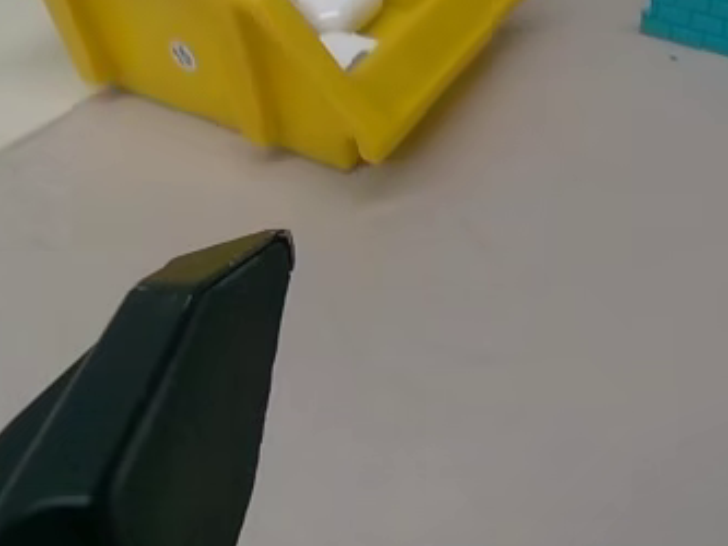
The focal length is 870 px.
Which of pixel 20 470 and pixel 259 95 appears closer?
pixel 20 470

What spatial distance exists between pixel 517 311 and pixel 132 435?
0.205 meters

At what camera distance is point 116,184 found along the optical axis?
0.329m

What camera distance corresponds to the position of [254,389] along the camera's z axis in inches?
3.56

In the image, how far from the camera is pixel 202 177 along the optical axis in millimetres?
324

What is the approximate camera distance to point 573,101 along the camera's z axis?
32.0cm

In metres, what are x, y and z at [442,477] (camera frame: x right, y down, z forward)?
(0.021, 0.054, 0.229)

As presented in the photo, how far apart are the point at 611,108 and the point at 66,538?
0.287m

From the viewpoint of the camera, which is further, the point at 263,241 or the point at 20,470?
the point at 263,241

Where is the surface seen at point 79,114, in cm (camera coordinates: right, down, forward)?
(-11.3, -6.4, 36.1)

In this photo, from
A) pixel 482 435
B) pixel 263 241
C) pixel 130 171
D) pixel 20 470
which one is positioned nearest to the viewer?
pixel 20 470

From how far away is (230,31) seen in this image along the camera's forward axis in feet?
0.905

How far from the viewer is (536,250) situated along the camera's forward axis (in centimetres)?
27.6

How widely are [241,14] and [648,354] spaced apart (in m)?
0.161

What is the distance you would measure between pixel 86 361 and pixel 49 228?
26.4cm

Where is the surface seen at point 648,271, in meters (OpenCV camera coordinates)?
(0.089, 0.000, 0.262)

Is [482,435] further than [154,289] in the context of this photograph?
Yes

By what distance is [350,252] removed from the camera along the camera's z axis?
0.944ft

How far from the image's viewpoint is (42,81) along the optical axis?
37.9 cm

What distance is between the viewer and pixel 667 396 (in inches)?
9.18

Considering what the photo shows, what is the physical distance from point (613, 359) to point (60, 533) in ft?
0.667

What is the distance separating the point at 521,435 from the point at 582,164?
11.1 cm

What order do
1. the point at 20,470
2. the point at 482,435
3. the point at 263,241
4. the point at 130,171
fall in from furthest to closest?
the point at 130,171 > the point at 482,435 > the point at 263,241 > the point at 20,470
